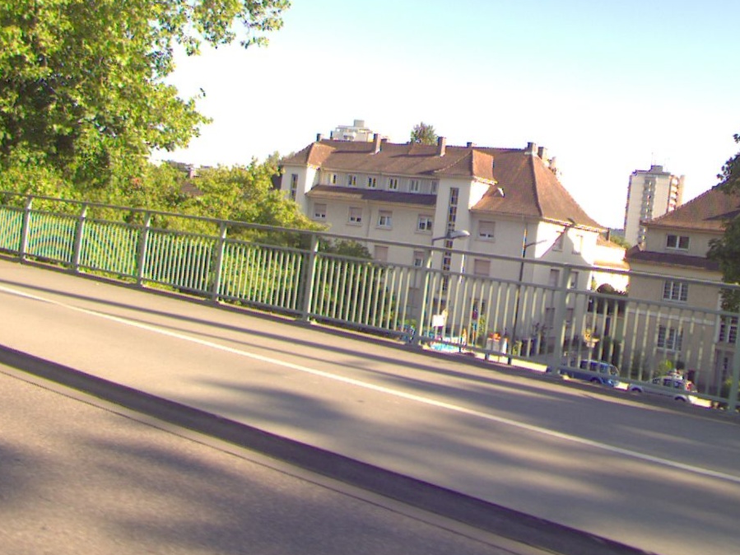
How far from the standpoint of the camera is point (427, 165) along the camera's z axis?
2711 inches

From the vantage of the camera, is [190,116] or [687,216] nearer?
[190,116]

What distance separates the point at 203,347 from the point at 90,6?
44.0 ft

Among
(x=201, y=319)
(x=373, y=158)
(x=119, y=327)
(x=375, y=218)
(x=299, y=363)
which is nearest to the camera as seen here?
(x=299, y=363)

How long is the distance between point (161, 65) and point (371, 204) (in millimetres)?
48448

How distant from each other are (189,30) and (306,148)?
5582cm

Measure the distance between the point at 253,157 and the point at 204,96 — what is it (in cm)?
198

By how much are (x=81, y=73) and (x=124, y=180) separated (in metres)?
2.95

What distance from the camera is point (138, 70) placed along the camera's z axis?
831 inches

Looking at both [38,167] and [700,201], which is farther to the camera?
[700,201]

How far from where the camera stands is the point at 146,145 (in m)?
20.7

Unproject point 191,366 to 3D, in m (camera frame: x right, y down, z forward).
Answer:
(-1.69, 0.82, 8.13)

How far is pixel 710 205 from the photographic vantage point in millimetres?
53746

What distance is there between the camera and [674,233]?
53553 mm

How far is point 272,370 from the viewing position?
829cm

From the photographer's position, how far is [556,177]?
67948 millimetres

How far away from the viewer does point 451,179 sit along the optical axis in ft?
208

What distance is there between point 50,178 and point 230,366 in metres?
14.3

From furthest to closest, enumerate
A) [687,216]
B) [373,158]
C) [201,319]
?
[373,158] > [687,216] > [201,319]

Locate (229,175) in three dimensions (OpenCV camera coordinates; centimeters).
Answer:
(-372, -265, 2242)

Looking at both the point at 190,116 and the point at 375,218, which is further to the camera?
the point at 375,218

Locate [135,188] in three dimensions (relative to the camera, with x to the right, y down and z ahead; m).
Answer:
(-6.67, -2.49, 24.38)

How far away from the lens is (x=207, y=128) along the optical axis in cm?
2197
